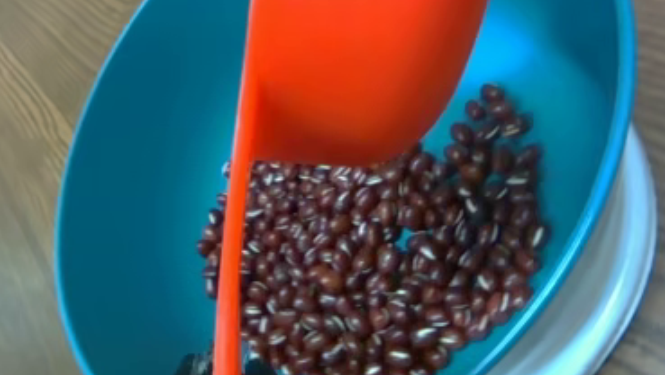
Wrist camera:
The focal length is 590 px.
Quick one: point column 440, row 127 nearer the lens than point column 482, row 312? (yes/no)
no
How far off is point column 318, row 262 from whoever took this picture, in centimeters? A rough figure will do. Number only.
19
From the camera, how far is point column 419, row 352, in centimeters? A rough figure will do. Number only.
16
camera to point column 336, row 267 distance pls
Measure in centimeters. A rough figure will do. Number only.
18
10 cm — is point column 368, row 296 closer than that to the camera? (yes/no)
no
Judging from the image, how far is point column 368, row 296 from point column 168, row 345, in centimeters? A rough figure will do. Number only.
6
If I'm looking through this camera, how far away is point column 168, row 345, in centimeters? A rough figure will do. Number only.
18
